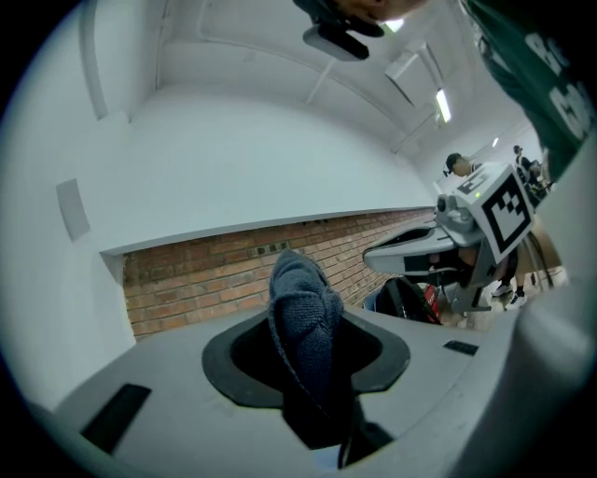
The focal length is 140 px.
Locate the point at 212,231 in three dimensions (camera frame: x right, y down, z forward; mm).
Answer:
(-366, -36, 504)

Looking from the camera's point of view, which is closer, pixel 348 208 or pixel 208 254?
pixel 208 254

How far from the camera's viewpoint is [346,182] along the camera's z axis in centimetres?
100.3

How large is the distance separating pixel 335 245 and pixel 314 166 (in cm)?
55.0

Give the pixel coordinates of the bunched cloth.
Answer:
[300, 303]

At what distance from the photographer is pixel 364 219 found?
1.183m

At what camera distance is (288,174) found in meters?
0.751

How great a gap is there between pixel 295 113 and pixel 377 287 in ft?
5.711

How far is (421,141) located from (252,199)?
14.386 feet

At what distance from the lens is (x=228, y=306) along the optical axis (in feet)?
1.771

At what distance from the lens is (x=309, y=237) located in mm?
854

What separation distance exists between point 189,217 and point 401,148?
397.1 centimetres

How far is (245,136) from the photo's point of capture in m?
0.712

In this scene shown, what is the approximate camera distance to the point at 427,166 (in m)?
2.845

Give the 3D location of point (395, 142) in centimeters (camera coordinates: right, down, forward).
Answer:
(199.2, -215.1, 242.4)

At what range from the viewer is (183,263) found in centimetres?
50.2

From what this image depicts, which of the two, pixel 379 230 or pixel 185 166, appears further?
pixel 379 230

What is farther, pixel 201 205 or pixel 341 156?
pixel 341 156
